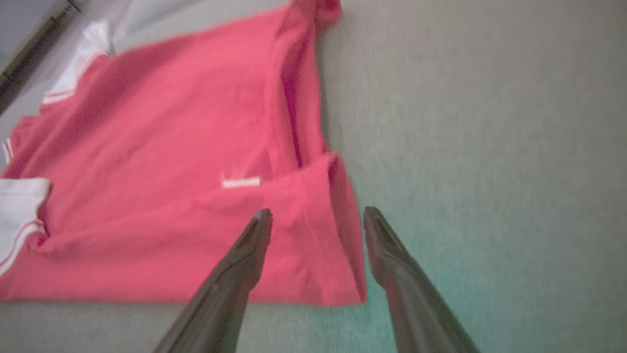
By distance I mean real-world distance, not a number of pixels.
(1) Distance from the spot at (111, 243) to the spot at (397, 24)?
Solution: 11.2 inches
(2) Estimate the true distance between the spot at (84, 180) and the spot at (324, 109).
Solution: It comes to 9.1 inches.
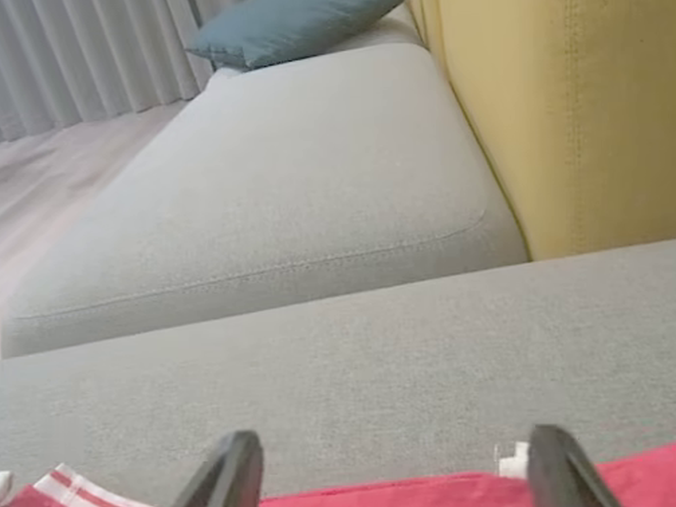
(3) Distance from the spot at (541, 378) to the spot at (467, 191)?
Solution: 16.5 inches
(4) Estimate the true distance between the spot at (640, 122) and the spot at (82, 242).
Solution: It comes to 23.2 inches.
